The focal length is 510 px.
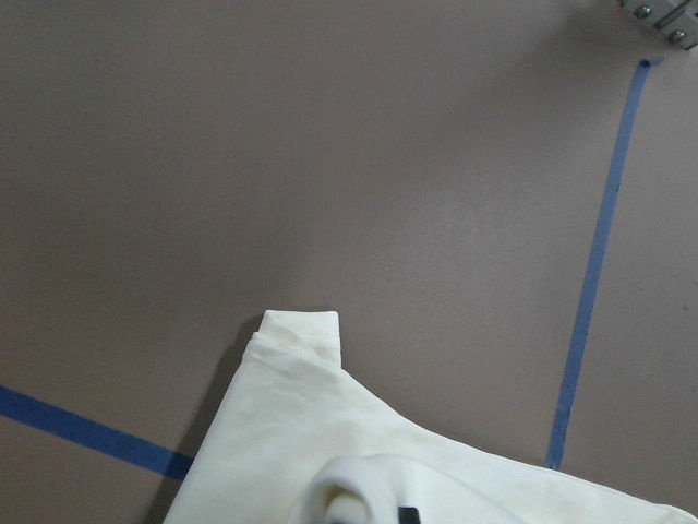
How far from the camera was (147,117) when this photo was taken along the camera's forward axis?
0.792 feet

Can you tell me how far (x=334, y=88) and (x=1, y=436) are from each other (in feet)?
0.73

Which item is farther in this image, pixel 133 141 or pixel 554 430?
pixel 554 430

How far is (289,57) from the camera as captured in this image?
0.894 feet

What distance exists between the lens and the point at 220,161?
0.25 meters

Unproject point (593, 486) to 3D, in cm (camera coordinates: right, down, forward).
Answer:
(12.8, 11.6, 26.5)

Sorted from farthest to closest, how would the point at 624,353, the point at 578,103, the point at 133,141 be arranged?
the point at 578,103 → the point at 624,353 → the point at 133,141

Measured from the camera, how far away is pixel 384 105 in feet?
0.93

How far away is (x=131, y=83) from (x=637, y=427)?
12.94 inches

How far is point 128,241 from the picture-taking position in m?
0.23

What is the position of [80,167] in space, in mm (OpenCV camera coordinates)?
(-121, -44, 227)

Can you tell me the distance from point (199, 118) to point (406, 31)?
0.14 metres

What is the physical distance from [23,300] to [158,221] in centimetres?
6.3

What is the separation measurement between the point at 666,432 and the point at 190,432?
10.60 inches

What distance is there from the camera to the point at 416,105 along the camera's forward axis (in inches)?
11.46

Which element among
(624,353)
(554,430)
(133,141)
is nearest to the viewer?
(133,141)

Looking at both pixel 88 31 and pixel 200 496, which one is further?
pixel 88 31

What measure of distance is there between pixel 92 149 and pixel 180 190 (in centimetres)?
4.2

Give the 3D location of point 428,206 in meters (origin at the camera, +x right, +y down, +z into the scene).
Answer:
(0.043, -0.032, 0.280)

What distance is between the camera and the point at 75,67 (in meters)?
0.24

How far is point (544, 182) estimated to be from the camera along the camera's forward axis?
30.9cm

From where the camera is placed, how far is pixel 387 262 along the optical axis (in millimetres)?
265
